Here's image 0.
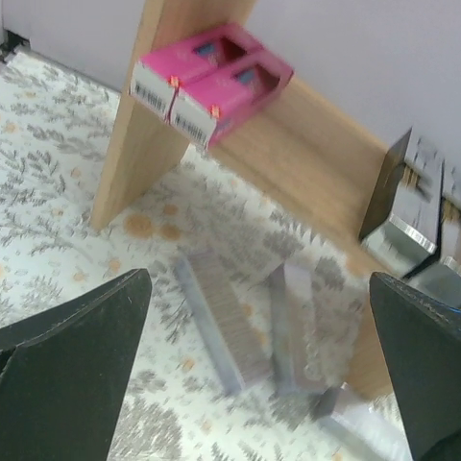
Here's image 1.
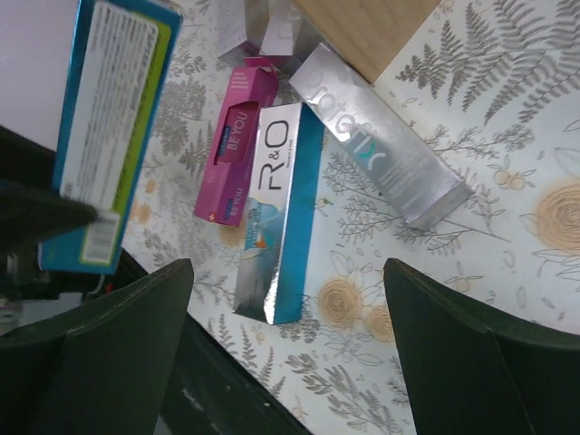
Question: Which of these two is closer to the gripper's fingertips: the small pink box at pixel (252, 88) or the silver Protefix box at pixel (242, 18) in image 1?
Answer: the small pink box

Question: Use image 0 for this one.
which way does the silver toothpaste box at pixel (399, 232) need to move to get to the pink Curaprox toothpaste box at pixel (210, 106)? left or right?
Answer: left

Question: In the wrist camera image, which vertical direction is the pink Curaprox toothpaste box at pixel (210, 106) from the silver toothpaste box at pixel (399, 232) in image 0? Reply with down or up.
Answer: up

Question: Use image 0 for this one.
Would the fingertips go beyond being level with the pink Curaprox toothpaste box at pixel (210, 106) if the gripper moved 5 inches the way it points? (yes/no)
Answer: no

